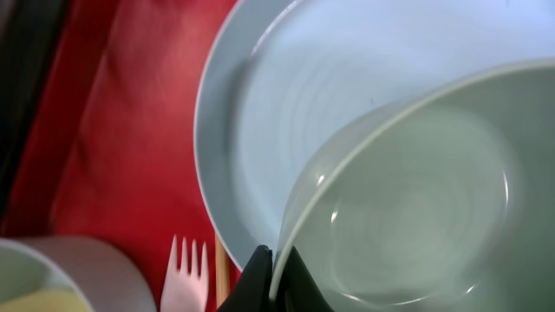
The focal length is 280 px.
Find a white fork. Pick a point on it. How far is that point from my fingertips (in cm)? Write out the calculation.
Where the fingertips would meet: pixel (274, 258), depth ≈ 9.5 cm
White fork: pixel (186, 286), depth ≈ 14.8 cm
Ahead = object depth - fingertip depth = 14.8 - 9.5 = 5.3 cm
Right of the fingertips ≈ -4.7 cm
Down from the fingertips ≈ 3.4 cm
Distance = √(ahead² + right² + down²) = √(5.3² + (-4.7)² + 3.4²) = 7.9 cm
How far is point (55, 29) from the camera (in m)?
0.148
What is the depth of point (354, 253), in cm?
12.7
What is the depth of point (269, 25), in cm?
12.7
